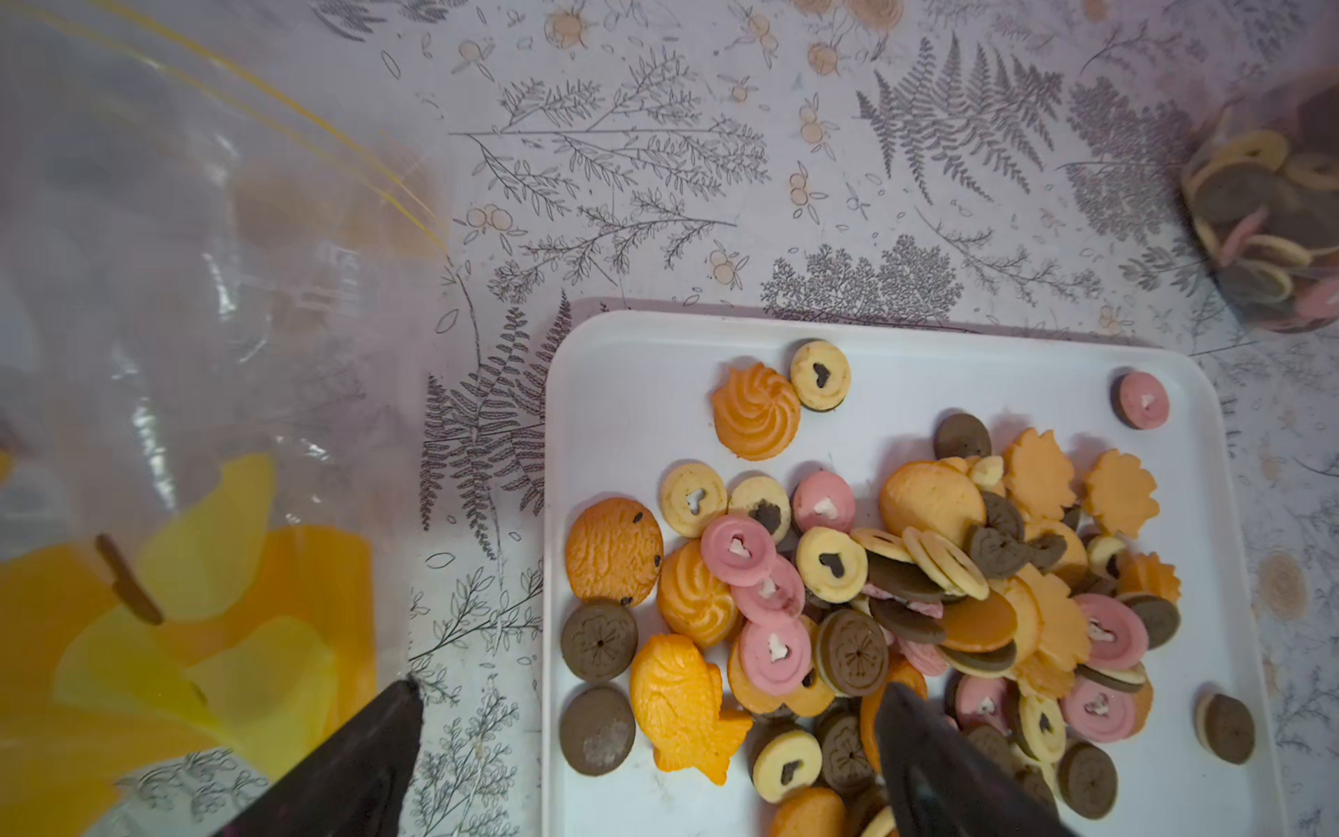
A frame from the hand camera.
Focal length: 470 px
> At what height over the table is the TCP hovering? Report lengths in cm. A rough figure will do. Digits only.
10
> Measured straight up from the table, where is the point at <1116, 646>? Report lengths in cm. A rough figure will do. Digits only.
3
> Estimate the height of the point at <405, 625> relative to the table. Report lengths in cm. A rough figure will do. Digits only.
0
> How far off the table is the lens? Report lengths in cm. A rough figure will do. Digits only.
20
